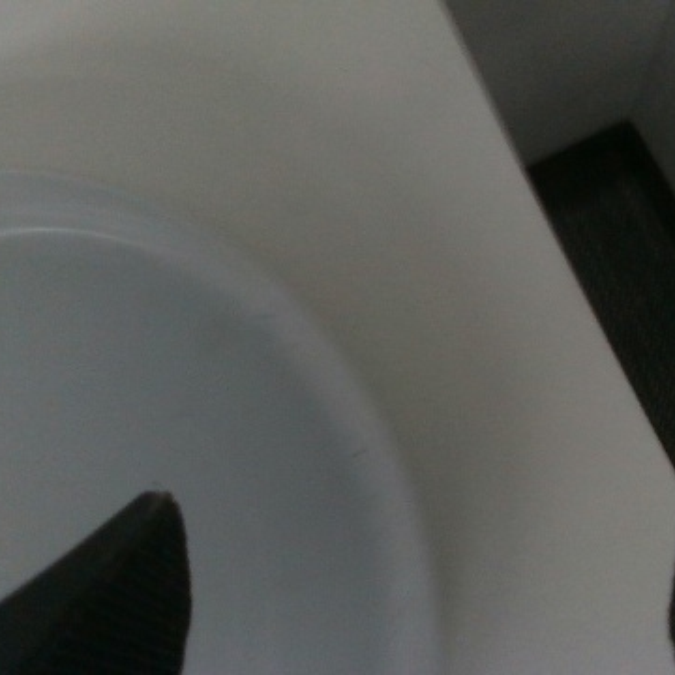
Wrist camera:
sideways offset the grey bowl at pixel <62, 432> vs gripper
left 7.7 centimeters

